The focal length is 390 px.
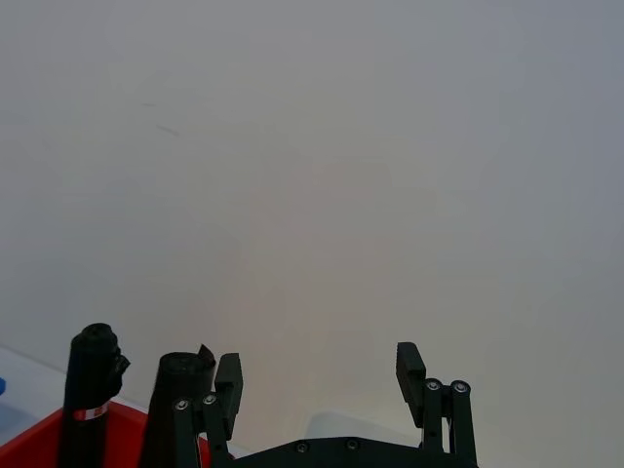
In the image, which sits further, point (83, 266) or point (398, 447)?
point (83, 266)

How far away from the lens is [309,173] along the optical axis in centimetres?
41.0

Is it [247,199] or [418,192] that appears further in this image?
[247,199]

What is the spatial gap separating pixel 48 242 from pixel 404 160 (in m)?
0.460

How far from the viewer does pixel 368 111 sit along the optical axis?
1.275 feet

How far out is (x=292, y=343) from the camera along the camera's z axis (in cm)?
43.6

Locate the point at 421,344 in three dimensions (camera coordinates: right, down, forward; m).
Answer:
(0.117, 0.115, 0.401)

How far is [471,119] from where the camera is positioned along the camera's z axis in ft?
1.201

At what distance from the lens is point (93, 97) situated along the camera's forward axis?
0.461 meters

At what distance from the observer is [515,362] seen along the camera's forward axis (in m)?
0.381

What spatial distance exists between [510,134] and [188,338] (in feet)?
1.370

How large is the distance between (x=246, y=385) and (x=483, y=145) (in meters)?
0.371

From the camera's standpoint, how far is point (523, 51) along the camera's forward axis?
34.9cm

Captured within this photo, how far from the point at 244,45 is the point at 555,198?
1.148 ft

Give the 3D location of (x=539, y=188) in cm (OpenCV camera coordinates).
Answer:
(21.5, -4.3, 35.8)

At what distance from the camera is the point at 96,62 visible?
0.455 metres

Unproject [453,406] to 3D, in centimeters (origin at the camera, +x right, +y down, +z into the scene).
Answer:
(4.8, 5.7, 12.7)

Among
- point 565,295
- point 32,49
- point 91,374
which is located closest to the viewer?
point 91,374

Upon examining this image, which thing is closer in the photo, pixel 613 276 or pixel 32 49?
pixel 613 276

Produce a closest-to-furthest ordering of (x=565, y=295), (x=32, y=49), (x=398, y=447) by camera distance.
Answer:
(x=398, y=447), (x=565, y=295), (x=32, y=49)

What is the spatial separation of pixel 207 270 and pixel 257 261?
65 mm

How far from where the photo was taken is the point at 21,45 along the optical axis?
0.473 meters

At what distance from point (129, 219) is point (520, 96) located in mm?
446
